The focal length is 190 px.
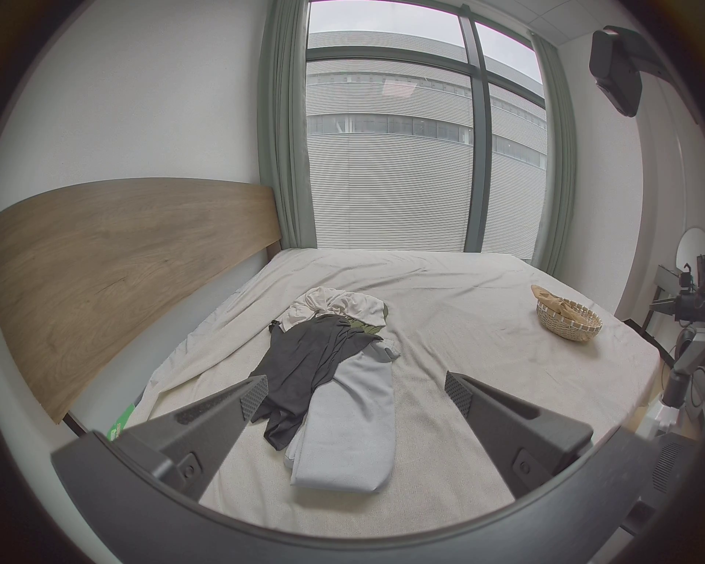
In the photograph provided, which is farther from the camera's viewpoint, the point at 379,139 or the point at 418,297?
the point at 379,139

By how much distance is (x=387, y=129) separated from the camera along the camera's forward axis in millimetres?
1186

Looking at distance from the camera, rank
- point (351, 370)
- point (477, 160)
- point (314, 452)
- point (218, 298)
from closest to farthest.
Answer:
point (314, 452)
point (351, 370)
point (218, 298)
point (477, 160)

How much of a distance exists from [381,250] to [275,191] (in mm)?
878

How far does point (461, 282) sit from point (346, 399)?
2.552 feet

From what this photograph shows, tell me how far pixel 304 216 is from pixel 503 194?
1.638 meters

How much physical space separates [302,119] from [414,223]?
1135 mm

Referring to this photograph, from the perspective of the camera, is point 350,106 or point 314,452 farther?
point 350,106

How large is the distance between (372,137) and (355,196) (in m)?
0.474

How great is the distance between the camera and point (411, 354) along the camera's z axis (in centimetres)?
45.9

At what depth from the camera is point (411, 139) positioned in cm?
120.9

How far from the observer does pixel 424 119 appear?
113.9 centimetres

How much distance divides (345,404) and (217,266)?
696 millimetres

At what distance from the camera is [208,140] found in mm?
612

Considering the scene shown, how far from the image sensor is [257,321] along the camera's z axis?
1.854 feet

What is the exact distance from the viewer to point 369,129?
1.190 meters

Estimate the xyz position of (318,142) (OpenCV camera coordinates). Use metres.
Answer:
(-0.252, -1.056, 1.226)

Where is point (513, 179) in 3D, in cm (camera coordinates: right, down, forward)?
(137.1, -87.0, 118.4)

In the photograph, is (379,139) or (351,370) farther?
(379,139)

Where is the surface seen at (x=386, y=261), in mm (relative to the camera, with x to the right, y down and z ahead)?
(209, -127, 1142)

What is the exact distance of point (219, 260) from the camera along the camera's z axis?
0.677 metres

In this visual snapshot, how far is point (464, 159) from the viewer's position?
1258mm

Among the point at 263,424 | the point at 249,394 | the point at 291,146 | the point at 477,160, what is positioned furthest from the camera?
the point at 477,160
